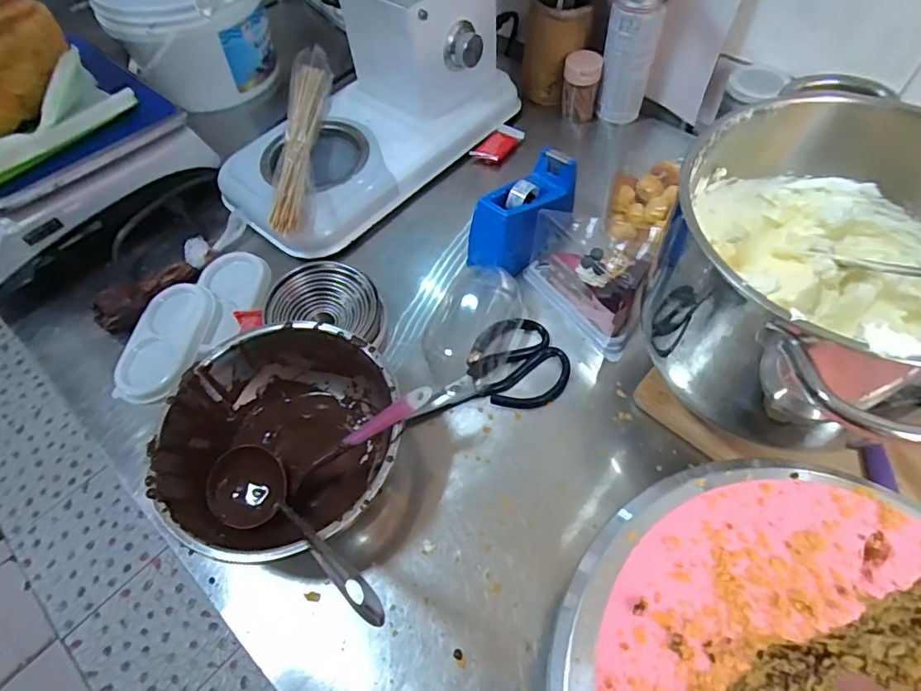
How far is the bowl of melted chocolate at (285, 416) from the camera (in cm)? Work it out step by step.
Endpoints: (148, 444), (400, 444)
True span ≈ 22.4 cm
Apparent span = 400 - 148 = 252 px
Focal length ≈ 530 px
Depth = focal length · true span / apparent span = 530 · 22.4 / 252 = 47.1 cm
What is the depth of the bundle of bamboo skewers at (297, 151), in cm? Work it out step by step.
Endpoints: (317, 44), (286, 235)
True span ≈ 24.7 cm
Apparent span = √((317 - 286)² + (235 - 44)²) = 193 px
Depth = focal length · true span / apparent span = 530 · 24.7 / 193 = 67.8 cm
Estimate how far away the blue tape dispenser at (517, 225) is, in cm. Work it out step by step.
Endpoints: (565, 155), (474, 266)
True span ≈ 16.3 cm
Apparent span = √((565 - 474)² + (266 - 155)²) = 144 px
Depth = focal length · true span / apparent span = 530 · 16.3 / 144 = 60.0 cm
